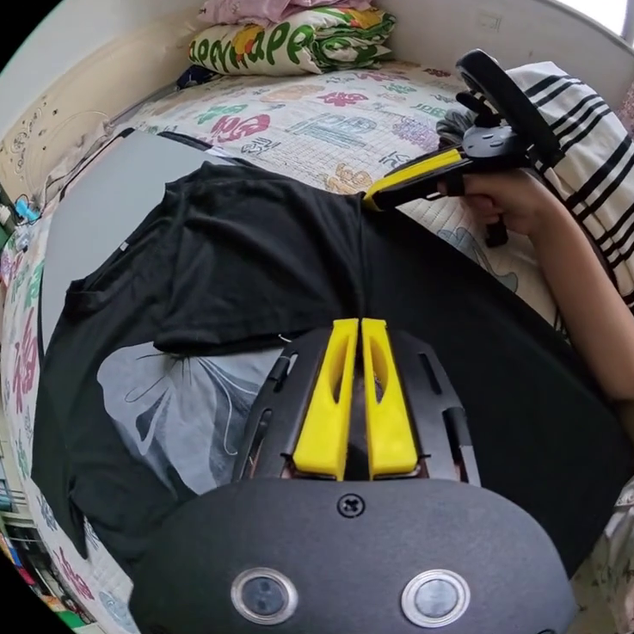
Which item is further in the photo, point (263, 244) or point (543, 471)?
point (263, 244)

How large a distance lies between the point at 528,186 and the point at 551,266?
0.379ft

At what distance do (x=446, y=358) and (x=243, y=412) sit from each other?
212mm

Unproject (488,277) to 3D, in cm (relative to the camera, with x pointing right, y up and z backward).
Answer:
(21.8, 5.2, -25.7)

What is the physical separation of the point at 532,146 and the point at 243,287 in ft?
1.196

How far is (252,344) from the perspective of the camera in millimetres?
258

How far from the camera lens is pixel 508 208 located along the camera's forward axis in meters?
0.213

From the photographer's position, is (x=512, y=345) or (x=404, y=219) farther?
(x=404, y=219)

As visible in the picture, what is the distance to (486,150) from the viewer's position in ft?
0.598

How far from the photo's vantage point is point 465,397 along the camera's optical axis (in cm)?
20.1

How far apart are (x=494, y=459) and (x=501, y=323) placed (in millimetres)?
154

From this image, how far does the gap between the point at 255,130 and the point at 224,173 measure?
0.871 ft

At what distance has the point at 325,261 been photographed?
11.33 inches

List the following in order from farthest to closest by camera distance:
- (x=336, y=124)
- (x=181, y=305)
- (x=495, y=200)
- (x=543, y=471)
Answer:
(x=336, y=124) → (x=181, y=305) → (x=495, y=200) → (x=543, y=471)

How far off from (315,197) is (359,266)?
13.6cm

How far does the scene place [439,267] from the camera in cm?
27.0

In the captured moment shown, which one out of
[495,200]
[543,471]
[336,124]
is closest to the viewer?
[543,471]

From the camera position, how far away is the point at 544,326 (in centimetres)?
21.7

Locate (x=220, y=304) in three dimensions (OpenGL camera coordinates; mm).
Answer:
(-116, 15, -282)

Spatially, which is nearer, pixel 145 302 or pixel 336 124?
pixel 145 302

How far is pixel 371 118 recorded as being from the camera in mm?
498

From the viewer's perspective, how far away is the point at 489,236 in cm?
27.0

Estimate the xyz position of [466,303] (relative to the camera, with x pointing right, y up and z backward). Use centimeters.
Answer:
(17.2, 1.6, -24.4)
